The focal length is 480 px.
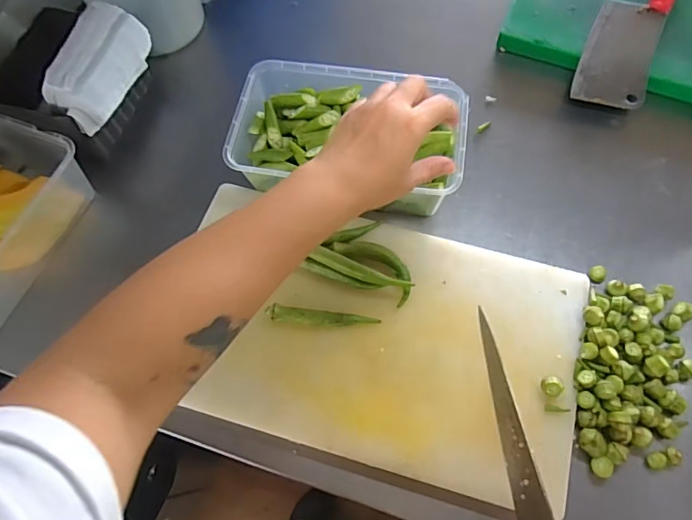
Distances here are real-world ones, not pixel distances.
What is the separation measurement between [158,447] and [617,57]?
89.4 centimetres

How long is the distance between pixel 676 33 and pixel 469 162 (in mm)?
368

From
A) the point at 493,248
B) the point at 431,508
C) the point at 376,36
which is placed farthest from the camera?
the point at 376,36

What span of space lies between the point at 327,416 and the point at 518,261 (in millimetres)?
263

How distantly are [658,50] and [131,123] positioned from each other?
712 millimetres

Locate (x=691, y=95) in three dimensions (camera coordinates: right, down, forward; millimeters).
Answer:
(460, -218, 600)

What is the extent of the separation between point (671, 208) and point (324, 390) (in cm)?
46.4

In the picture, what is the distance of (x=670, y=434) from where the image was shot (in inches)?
17.10

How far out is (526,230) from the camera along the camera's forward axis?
1.796 feet

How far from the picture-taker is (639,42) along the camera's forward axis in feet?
2.07

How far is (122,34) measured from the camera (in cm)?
55.6

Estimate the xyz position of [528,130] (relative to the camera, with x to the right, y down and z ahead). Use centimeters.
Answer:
(24.0, -16.8, 60.3)

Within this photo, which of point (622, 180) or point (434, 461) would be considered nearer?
point (434, 461)

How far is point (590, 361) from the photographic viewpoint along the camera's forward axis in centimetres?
46.0

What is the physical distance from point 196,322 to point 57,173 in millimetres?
337

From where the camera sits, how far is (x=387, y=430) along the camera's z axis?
1.494 feet

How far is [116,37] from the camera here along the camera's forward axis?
1.808 feet

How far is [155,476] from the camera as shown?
0.78 metres

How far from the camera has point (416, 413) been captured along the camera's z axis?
1.514 feet

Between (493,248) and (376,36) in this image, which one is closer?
(493,248)

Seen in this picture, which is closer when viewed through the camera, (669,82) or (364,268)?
(364,268)

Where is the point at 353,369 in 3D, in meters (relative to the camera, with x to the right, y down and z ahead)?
(0.010, 0.110, 0.476)

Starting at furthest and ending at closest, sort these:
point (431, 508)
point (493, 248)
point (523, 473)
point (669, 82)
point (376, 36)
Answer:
point (376, 36), point (669, 82), point (493, 248), point (431, 508), point (523, 473)
